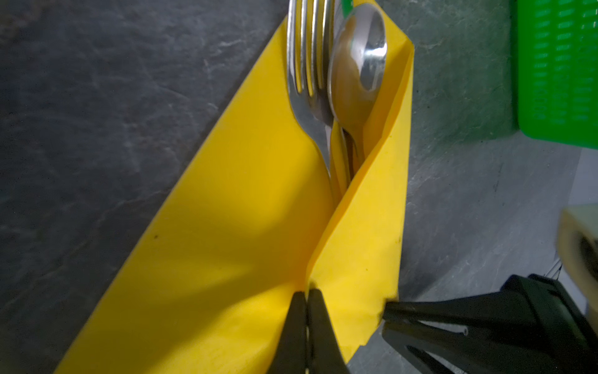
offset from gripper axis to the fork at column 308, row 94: Right: 0.2 in and up: 3.1 in
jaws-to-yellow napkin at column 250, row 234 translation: Left: 0.9 in, up: 1.0 in and forward: 0.6 in
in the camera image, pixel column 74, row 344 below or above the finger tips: Below
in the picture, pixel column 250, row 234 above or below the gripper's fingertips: Above
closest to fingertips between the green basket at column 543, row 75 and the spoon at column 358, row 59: The spoon
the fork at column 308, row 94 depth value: 3.8 in
